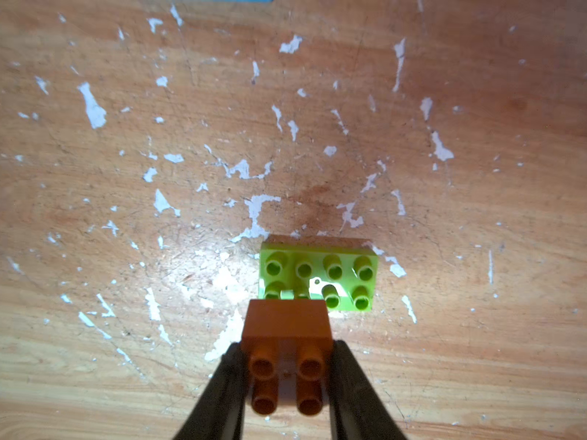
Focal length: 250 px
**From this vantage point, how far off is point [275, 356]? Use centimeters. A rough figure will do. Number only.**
8

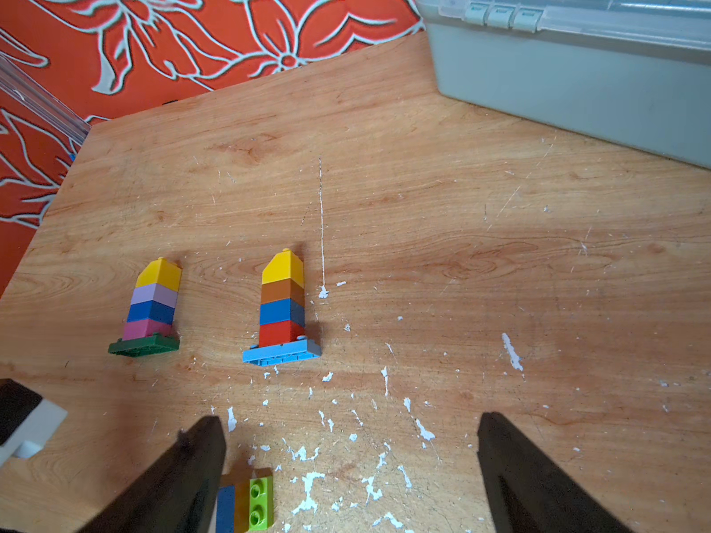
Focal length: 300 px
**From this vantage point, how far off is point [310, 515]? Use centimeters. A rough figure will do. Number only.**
24

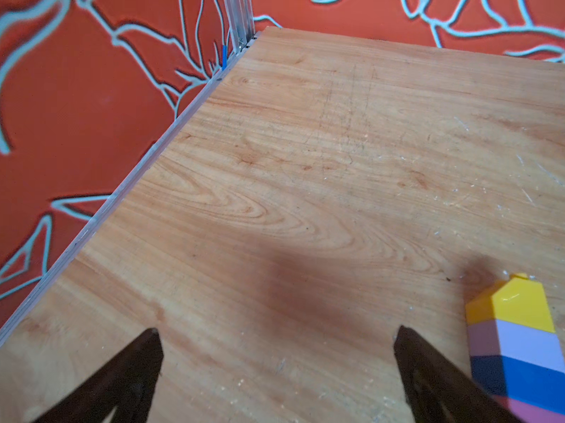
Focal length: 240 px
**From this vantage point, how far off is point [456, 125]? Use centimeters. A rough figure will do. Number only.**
28

